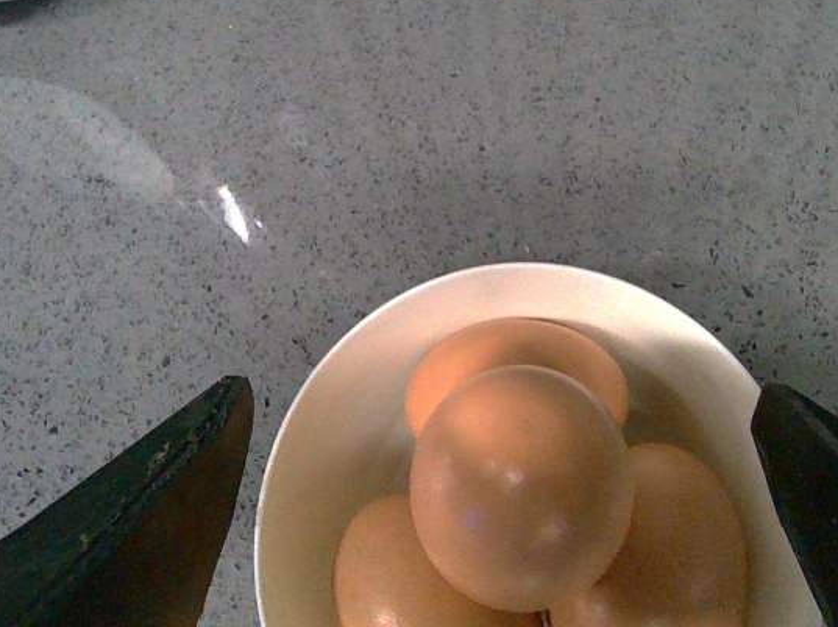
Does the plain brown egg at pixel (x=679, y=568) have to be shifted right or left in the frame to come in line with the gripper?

Left

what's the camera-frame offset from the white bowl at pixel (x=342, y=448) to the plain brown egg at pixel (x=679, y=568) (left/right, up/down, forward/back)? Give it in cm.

7.3 centimetres right, 1.2 centimetres down, 3.9 centimetres back

